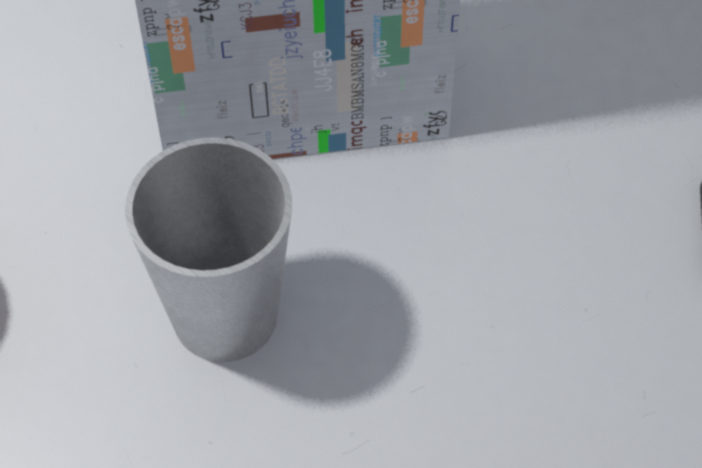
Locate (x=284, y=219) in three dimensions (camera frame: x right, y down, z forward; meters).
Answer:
(-0.027, -0.006, 0.633)

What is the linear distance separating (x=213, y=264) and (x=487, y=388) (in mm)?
139

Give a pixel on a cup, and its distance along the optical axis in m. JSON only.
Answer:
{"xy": [213, 229], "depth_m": 0.699}

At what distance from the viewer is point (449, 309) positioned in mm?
717

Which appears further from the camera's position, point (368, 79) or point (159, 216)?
point (368, 79)

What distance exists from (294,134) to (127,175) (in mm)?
86

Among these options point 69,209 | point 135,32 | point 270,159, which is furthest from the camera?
point 135,32

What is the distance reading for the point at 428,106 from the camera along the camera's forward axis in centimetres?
74.5

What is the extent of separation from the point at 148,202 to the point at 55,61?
0.174 m

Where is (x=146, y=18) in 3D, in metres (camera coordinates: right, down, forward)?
(-0.088, -0.093, 0.663)

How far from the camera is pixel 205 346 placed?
2.259 feet

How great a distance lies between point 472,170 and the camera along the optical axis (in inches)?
29.92

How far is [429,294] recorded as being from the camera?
0.722m

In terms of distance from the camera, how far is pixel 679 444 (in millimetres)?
680

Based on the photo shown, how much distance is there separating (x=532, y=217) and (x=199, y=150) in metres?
0.178

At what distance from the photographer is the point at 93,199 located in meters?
0.751

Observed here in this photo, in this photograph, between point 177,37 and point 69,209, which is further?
point 69,209

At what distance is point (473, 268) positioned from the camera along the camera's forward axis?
0.729 meters
